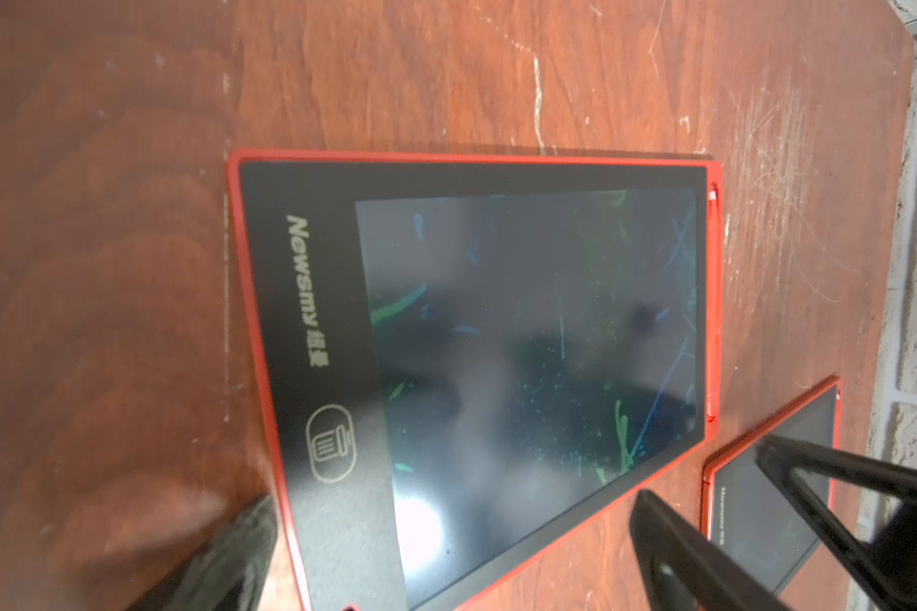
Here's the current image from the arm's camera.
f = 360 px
Q: wrist cam: the tablet at pixel (484, 303) above or below the jaws' center line, how far
[centimeters] Return JSON. Count down as positive.
A: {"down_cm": -3.2}
Q: How far in front of the end effector tip, along its axis, is the tablet at pixel (484, 303)? [centimeters] Return JSON.
A: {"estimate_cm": 4.5}
Q: What is the lateral distance, with direction, from the gripper tips to the tablet at pixel (484, 303)? [centimeters] Return JSON. Positive means right.
A: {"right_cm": 0.9}
